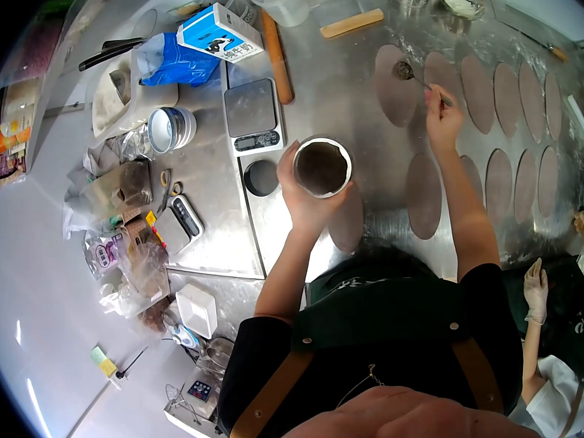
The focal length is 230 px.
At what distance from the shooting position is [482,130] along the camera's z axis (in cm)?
34.5

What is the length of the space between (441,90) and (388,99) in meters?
0.147

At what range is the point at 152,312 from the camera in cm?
78.0

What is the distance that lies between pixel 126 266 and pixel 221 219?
426mm

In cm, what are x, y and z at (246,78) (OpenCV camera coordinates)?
(-12.3, -35.7, 49.0)

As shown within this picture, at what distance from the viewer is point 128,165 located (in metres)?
0.594

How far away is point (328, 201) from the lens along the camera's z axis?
0.323 m

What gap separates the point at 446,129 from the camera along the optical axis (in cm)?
27.9

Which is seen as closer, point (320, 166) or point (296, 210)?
point (296, 210)

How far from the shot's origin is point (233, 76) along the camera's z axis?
48.9 cm

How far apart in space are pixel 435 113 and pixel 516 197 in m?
0.368

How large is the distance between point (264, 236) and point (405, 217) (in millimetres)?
373

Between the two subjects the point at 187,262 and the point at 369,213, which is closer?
the point at 369,213

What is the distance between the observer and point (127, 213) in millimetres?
690

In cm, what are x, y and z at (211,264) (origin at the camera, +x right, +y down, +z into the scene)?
(-27.4, 15.3, 72.2)

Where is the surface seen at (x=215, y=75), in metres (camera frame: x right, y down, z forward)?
(-0.210, -0.374, 0.484)

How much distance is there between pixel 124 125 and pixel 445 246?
41.85 inches

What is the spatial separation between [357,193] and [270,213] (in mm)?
232

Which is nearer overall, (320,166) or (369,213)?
(320,166)

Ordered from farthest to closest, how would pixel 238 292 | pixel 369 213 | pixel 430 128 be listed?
pixel 238 292, pixel 369 213, pixel 430 128

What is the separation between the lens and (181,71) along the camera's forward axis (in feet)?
1.257

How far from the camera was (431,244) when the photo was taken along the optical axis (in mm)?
482

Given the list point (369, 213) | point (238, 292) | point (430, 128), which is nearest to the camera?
point (430, 128)
